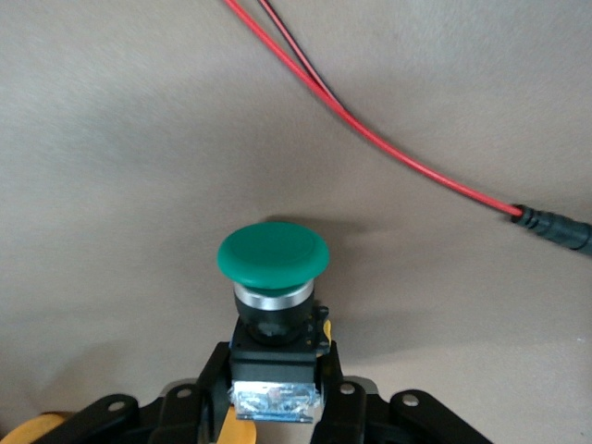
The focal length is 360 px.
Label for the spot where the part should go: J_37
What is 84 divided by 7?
Twelve.
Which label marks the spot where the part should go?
The part should go at the spot labelled J_37.
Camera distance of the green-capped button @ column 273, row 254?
approx. 12.4 centimetres
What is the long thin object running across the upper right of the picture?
A red cable.
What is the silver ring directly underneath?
The silver ring is directly under the green round cap.
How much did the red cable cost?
Can't tell from the photo.
